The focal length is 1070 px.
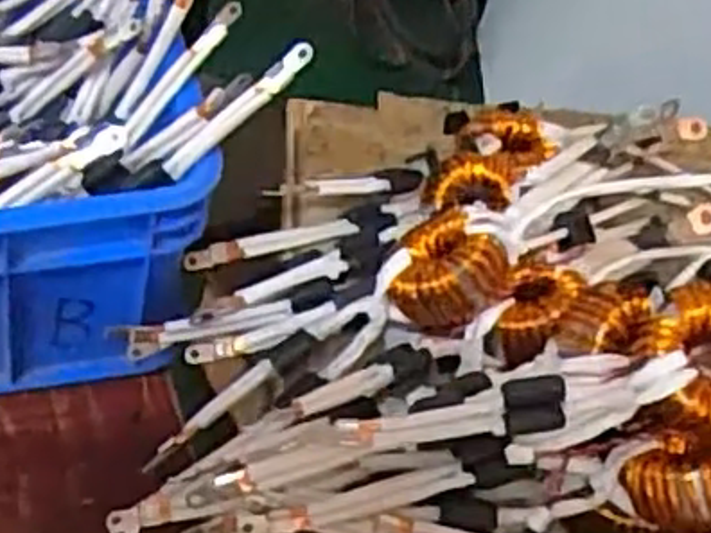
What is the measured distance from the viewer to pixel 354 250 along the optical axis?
76.8cm

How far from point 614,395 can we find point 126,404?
35.8 cm

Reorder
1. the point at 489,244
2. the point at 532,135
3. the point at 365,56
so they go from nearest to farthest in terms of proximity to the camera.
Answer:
1. the point at 489,244
2. the point at 532,135
3. the point at 365,56

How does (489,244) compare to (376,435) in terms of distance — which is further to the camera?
(489,244)

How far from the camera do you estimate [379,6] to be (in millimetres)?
2174

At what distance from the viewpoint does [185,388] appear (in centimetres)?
84.5

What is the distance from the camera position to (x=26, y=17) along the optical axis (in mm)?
836

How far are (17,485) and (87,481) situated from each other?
5.0 cm

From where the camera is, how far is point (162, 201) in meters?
0.669

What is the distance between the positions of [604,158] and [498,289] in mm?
128

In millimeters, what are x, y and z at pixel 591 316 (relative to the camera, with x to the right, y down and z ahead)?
(137, 29, 652)

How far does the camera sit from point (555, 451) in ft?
2.044

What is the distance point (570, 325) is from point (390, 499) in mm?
152

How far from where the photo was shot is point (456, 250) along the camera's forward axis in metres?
0.670

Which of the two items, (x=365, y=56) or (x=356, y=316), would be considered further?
(x=365, y=56)

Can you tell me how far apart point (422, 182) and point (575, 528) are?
0.907 ft

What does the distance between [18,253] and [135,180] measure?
8.9 centimetres

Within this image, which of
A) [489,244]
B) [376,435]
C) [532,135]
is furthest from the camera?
[532,135]

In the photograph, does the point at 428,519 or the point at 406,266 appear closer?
the point at 428,519

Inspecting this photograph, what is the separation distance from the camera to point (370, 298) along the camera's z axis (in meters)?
0.706

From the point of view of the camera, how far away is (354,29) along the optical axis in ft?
7.309

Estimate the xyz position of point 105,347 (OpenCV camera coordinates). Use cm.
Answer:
(-18.7, 6.1, 78.6)

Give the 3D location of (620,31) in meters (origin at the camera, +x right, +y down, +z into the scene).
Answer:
(0.431, -0.388, 1.821)
